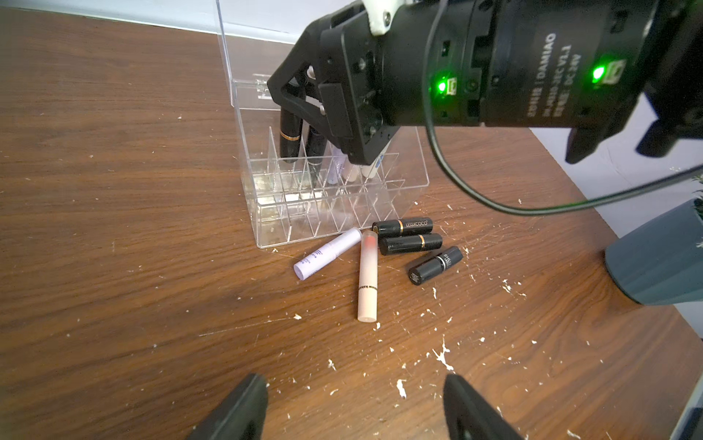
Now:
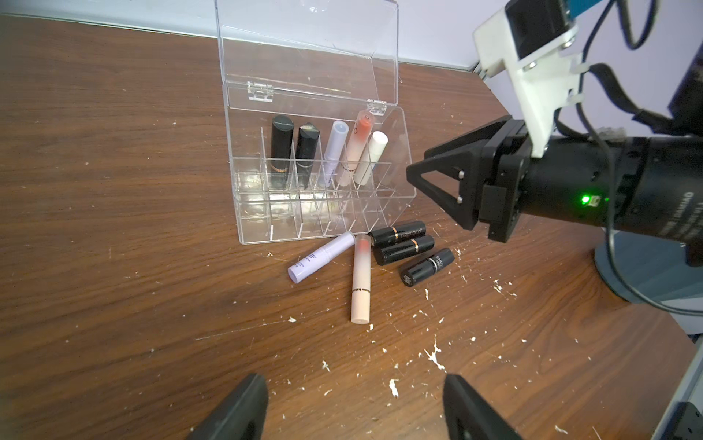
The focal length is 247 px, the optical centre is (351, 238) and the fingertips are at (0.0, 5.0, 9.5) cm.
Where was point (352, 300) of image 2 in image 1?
[359, 297]
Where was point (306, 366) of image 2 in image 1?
[312, 364]
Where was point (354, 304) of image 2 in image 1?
[360, 301]
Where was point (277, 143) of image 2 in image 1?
[286, 141]
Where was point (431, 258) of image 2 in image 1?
[439, 256]
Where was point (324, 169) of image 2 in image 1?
[333, 165]
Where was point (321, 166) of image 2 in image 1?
[331, 162]
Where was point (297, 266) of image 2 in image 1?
[303, 263]
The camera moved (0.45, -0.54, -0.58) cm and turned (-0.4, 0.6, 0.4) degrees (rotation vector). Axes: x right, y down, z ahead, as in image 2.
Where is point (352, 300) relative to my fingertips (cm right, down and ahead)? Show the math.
Same point in image 1: (359, 297)
Lens distortion: small
Corrected for the turn = (359, 297) rotated by (0.4, -0.6, -0.4) degrees = (357, 295)
Shift in x = 357 - 352 = 5 px, too small to triangulate
Estimated depth: about 25.1 cm
Right of the camera: about 0.1 cm
Down from the camera: about 5.8 cm
Offset = (right, down, depth) - fingertips = (0.1, 5.8, 25.1) - (0.0, 5.0, 9.5) = (0.1, 0.8, 15.6) cm
If I closed now, would that point be between the fingertips? no
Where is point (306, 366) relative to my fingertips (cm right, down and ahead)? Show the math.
Same point in image 1: (312, 364)
Lens distortion: small
Corrected for the turn = (312, 364) rotated by (0.4, -0.6, -0.4) degrees = (310, 362)
Shift in x = 310 - 306 = 4 px, too small to triangulate
Estimated depth: about 22.2 cm
Right of the camera: about -4.0 cm
Down from the camera: about 10.6 cm
Offset = (right, down, depth) - fingertips = (-4.0, 10.6, 22.2) - (0.0, 5.0, 9.5) = (-4.0, 5.6, 12.7) cm
If I closed now, would that point be between the fingertips? no
